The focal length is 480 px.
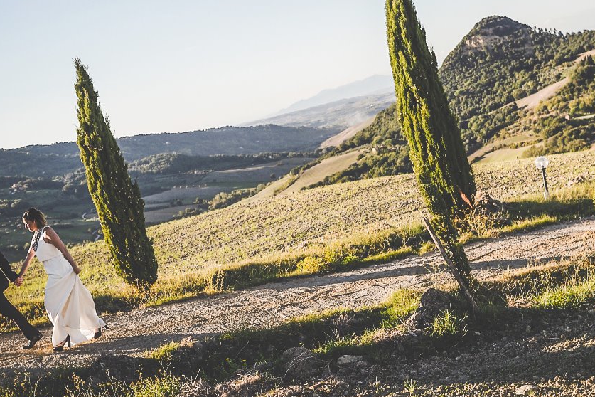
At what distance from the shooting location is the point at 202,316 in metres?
10.3

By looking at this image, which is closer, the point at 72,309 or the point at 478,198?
the point at 72,309

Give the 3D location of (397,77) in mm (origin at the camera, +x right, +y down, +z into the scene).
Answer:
(3203, -3863, 14690)

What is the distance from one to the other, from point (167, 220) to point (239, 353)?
64165mm

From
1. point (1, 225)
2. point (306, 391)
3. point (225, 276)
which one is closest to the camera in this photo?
point (306, 391)

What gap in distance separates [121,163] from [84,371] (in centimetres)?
774

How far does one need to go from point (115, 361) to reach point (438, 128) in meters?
10.2

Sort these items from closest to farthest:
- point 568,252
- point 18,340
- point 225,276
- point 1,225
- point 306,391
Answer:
point 306,391 < point 568,252 < point 18,340 < point 225,276 < point 1,225

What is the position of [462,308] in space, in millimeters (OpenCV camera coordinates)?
(2524, 1669, 7156)

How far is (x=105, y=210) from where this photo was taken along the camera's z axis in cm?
1402

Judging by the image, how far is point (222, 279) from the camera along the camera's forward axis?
13.1m

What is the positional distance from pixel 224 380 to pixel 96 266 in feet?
89.9

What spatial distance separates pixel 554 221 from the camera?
12.2 metres

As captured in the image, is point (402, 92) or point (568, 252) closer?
point (568, 252)

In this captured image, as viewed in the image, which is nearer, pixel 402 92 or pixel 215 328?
pixel 215 328

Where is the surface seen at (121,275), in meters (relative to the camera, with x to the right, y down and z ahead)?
(-4.67, 2.03, 14.28)

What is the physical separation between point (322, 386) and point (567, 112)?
63305 mm

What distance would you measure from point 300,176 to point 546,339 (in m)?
71.2

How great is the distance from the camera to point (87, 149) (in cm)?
1433

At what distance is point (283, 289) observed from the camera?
37.7ft

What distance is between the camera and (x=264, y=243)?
25715 mm

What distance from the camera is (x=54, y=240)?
9.04 meters

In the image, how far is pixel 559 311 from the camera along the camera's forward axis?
659 centimetres
